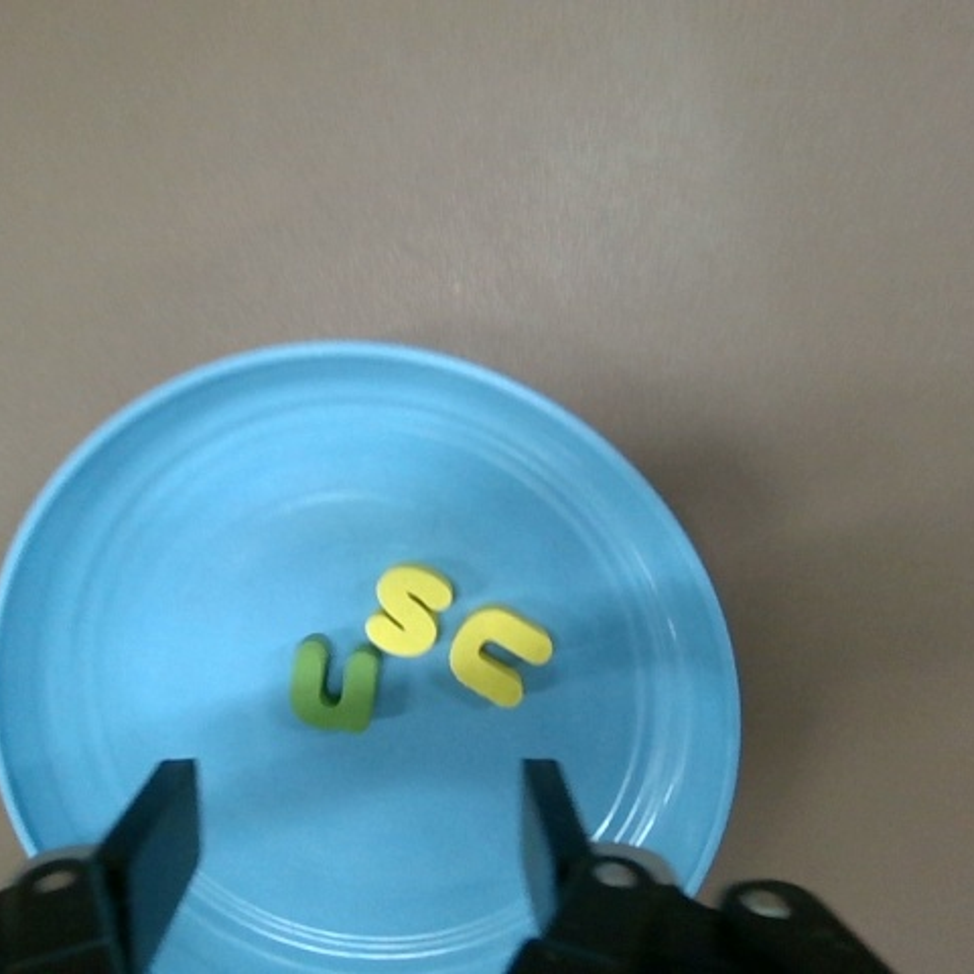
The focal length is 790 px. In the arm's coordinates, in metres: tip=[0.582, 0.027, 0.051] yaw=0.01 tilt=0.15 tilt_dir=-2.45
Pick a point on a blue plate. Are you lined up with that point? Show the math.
Blue plate: pixel (161, 528)
Going straight down, the gripper lands at: (394, 681)
Gap right in the image: about -0.064 m
Gap up in the image: about 0.044 m
Image right, in the arm's axes = (cos(yaw), sin(yaw)) = (cos(0.01), sin(0.01)) = (1.000, 0.010)
Image up, in the arm's axes = (-sin(yaw), cos(yaw)) = (-0.010, 1.000)
Move = gap right * image right + gap up * image up = -0.064 * (1.000, 0.010) + 0.044 * (-0.010, 1.000) = (-0.064, 0.043) m
New position = tip + move = (0.582, 0.027) + (-0.064, 0.043) = (0.518, 0.070) m
Distance to move = sqrt((-0.064)^2 + 0.043^2) = 0.077 m
Lined up (within 0.02 m)? 0.077 >= 0.02, so no
